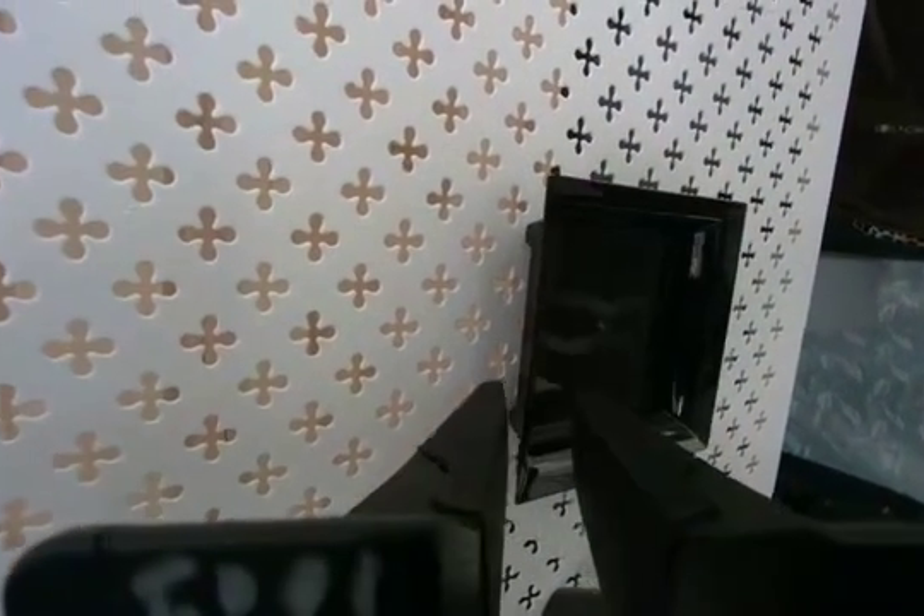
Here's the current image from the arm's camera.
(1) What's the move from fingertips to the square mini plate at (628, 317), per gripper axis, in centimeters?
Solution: Right: 2.1 cm, up: 1.0 cm, forward: 2.6 cm.
